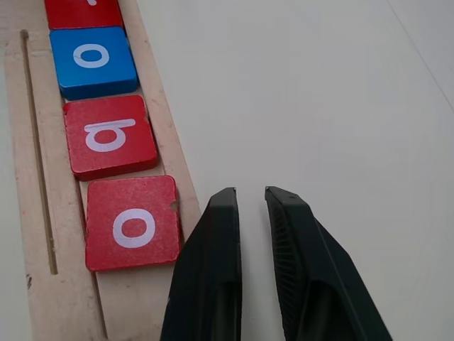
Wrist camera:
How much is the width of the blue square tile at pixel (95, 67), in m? Maybe 0.031 m.
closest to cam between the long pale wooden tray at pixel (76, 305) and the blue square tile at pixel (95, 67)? The long pale wooden tray, I think.
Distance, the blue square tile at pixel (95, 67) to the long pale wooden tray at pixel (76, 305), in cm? Best guess: 9.2 cm.
